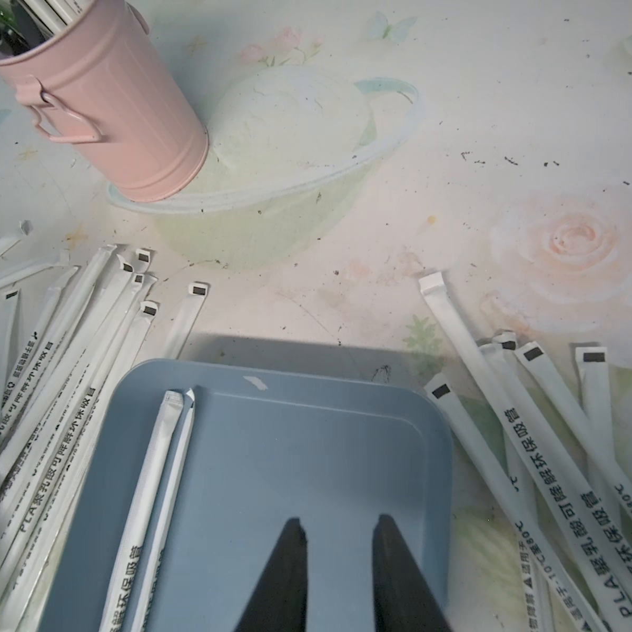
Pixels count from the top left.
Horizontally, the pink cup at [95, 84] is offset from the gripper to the left.
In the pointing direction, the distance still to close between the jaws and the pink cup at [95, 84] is 0.20 m.
